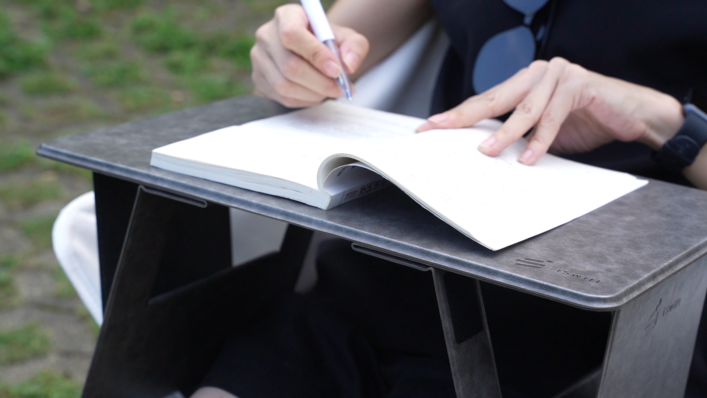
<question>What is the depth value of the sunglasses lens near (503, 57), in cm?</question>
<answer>66</answer>
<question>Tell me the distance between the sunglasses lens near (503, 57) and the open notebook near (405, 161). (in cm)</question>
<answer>21</answer>
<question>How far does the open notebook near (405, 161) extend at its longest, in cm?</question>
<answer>25</answer>
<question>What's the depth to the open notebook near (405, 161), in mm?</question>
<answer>485</answer>
